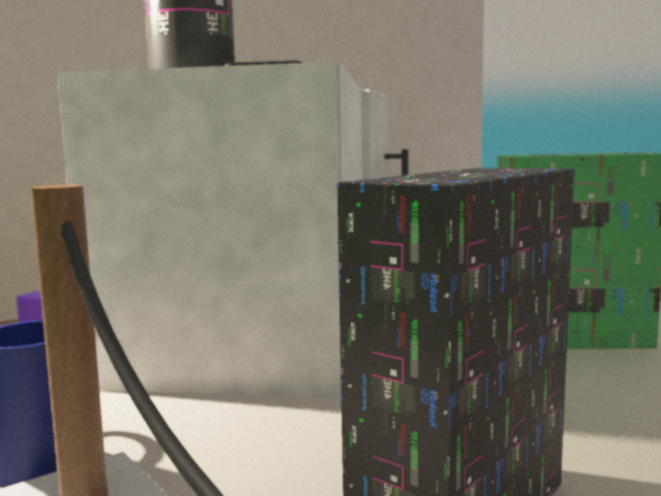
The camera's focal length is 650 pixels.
In this image, the depth of pixel [591, 230] is roughly 69 cm.
Pixel [257, 247] appears at a camera distance of 58 cm.
Of the mug at [15, 403] and pixel [330, 288], the camera is closer to the mug at [15, 403].
Of the box at [454, 332] and pixel [350, 475], the lower depth value goes to the box at [454, 332].
From where the picture was taken, pixel [228, 168] is about 57 cm away.
In this image, the depth of pixel [178, 335] is roughly 60 cm.
Pixel [254, 337] is at a depth of 59 cm.
